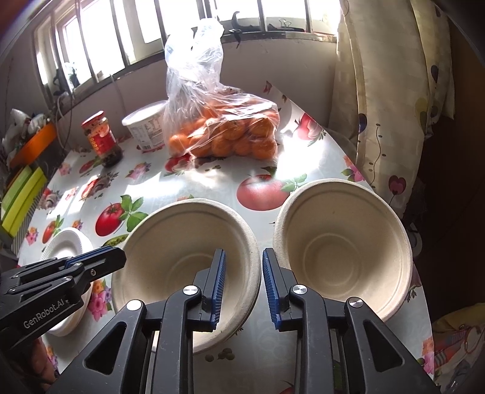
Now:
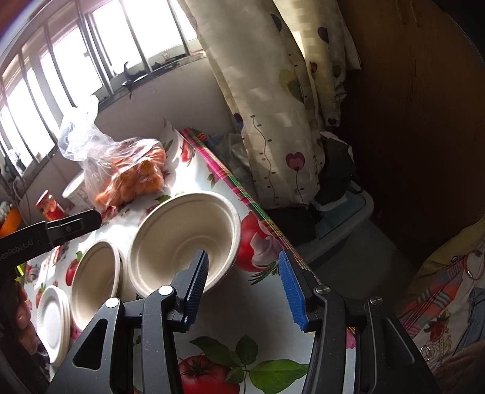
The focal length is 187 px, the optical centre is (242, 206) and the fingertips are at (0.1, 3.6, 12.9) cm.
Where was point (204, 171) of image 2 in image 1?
[336, 161]
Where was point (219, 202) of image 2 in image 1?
[390, 216]
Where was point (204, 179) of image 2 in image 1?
[336, 171]
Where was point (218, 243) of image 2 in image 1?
[363, 260]
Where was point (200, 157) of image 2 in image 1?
[332, 143]
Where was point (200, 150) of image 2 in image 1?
[328, 135]
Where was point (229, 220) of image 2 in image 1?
[397, 244]
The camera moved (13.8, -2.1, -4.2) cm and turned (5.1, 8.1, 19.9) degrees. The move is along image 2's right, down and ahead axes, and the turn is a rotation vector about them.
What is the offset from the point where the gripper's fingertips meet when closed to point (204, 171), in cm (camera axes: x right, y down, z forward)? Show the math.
Same point in image 1: (336, 161)
Lens distortion: too large to triangulate
Estimated depth ≈ 29.7 cm
Right of the camera ≈ -6.2 cm
Down from the camera ≈ -5.8 cm
Offset = (right, down, depth) - fingertips = (-6.2, -5.8, 29.7) - (0.1, 3.6, 12.9) = (-6.3, -9.4, 16.8) cm
Between the fingers? no
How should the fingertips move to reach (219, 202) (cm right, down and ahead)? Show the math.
Same point in image 1: (390, 216)
Lens distortion: too large to triangulate
Estimated depth ≈ 19.7 cm
Right of the camera = (x - centre x) * depth / focal length = (219 - 242) * 19.7 / 187 = -2.4 cm
Down from the camera = (y - centre y) * depth / focal length = (202 - 206) * 19.7 / 187 = -0.4 cm
Offset = (right, down, depth) - fingertips = (-2.4, -0.4, 19.7) - (0.1, 3.6, 12.9) = (-2.5, -4.0, 6.8) cm
Between the fingers? no
